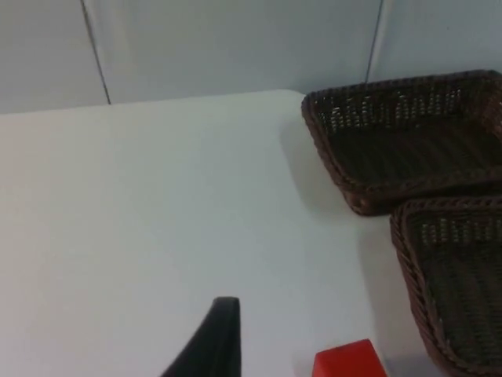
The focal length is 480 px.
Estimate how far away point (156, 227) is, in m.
0.547
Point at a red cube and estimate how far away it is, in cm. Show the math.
Position in the image: (349, 361)
Edges: (314, 357), (379, 357)
Size in the image = 379 - 314 = 65 px
True size ≈ 5.2 cm
Distance from the camera = focal length × true size / size in the image = 480 × 5.2 / 65 = 38.4 cm
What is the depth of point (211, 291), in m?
0.490
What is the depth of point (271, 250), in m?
0.526
